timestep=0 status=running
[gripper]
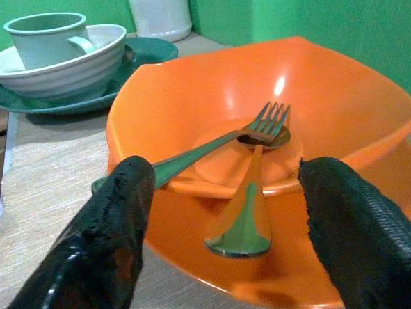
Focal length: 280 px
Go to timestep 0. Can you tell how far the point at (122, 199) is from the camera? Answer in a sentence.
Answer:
Relative to the camera, the point at (122, 199) sits at a depth of 0.074 m.
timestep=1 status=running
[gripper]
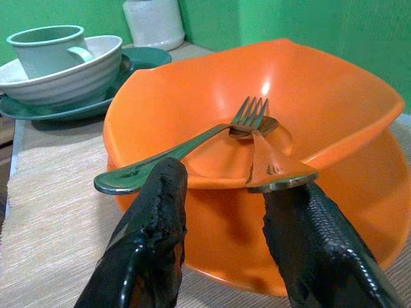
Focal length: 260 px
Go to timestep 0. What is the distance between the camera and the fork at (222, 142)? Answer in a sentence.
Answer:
Measured from the camera, the fork at (222, 142) is 0.181 m away.
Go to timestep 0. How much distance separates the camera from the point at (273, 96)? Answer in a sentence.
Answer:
The z-distance from the camera to the point at (273, 96) is 0.238 m.
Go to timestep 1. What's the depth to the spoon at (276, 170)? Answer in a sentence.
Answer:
In camera coordinates, the spoon at (276, 170) has a depth of 0.077 m.
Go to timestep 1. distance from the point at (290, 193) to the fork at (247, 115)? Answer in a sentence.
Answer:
A string stretched from the point at (290, 193) to the fork at (247, 115) would measure 0.156 m.
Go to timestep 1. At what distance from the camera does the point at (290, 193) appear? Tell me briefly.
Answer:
The depth of the point at (290, 193) is 0.074 m.
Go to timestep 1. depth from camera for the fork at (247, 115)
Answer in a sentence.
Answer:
The fork at (247, 115) appears at a camera distance of 0.224 m.
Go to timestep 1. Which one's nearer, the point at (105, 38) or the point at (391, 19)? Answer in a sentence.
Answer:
The nearer to the camera, of the point at (105, 38) and the point at (391, 19), is the point at (391, 19).
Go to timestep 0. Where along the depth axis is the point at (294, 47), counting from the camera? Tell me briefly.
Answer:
The point at (294, 47) is at a depth of 0.231 m.
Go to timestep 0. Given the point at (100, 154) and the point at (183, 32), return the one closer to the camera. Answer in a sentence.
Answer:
Checking the point at (100, 154) against the point at (183, 32), the one with less depth is the point at (100, 154).
